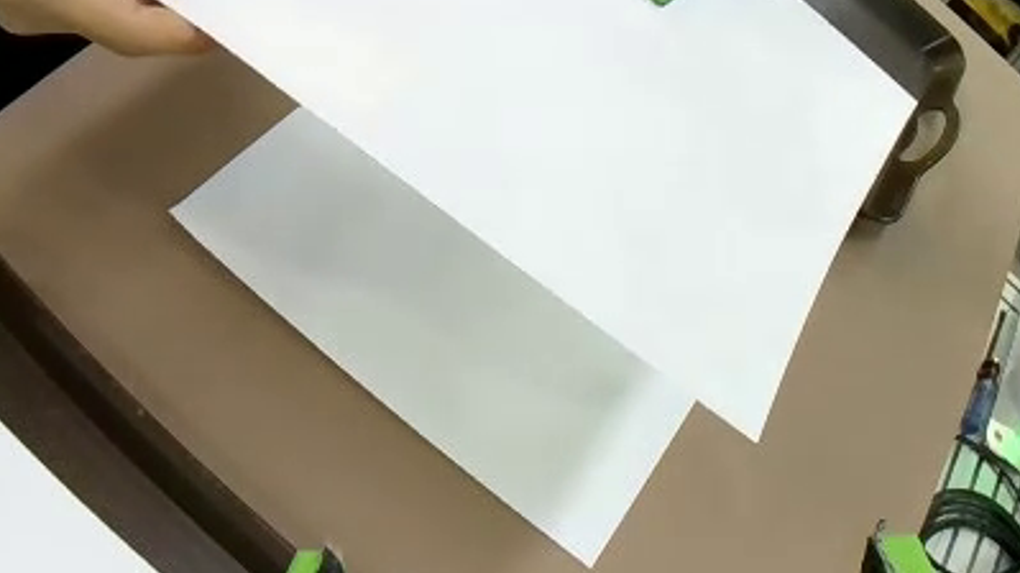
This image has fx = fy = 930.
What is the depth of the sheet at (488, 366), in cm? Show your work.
Physical span ~ 29.7 cm
Edges: (225, 166), (644, 485)
Span in the image = sqrt((644 - 225)**2 + (485 - 166)**2) = 527 px
Depth = focal length * physical span / span in the image = 930 * 29.7 / 527 = 52.4 cm
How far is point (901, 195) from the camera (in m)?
0.68
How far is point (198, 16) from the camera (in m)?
0.31
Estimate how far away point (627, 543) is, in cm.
49.1
